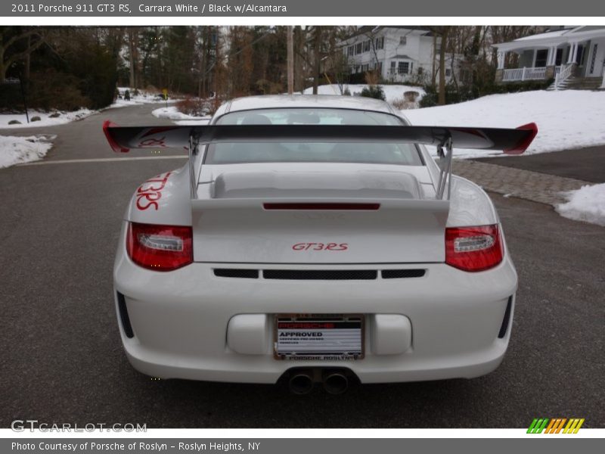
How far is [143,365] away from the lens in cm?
215

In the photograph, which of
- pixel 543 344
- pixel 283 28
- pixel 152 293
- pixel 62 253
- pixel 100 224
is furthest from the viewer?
pixel 283 28

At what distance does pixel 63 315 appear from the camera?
3.42 meters

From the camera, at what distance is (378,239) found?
80.4 inches

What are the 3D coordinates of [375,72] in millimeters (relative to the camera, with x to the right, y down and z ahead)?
(6981, -14794, 47031)

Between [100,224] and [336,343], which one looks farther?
[100,224]

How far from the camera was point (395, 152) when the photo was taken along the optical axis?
2.96 meters

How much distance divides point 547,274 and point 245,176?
3126 mm

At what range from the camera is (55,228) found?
18.8 ft

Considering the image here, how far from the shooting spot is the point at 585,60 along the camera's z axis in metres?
34.9

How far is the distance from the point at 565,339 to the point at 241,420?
7.02 feet

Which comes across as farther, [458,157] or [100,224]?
[458,157]

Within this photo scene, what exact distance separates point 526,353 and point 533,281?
1350mm

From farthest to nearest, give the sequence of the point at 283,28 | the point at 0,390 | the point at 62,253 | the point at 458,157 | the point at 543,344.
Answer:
the point at 283,28 → the point at 458,157 → the point at 62,253 → the point at 543,344 → the point at 0,390

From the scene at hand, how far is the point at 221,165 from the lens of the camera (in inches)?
106

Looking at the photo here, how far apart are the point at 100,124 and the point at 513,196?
1924cm

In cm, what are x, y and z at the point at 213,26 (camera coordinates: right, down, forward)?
(-811, -1826, 4488)

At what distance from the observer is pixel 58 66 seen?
33.6 meters

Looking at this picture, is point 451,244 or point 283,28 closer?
point 451,244

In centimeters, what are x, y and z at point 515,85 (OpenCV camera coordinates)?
(1321, -875, 3052)

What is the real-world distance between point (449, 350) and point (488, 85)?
3323 centimetres

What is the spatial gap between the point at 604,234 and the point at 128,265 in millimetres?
5485

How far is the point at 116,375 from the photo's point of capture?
2.68 m
